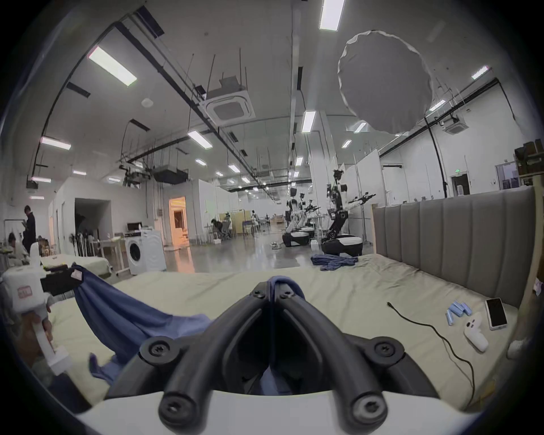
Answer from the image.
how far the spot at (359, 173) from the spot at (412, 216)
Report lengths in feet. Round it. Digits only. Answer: 10
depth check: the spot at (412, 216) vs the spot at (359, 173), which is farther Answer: spot at (359, 173)
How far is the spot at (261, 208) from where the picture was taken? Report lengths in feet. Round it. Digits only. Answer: 26
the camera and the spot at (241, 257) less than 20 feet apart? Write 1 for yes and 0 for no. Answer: 1
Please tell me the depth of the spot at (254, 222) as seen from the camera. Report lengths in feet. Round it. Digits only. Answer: 24
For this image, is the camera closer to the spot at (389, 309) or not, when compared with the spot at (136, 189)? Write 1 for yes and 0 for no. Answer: 1
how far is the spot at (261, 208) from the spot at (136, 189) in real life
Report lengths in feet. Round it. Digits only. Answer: 22
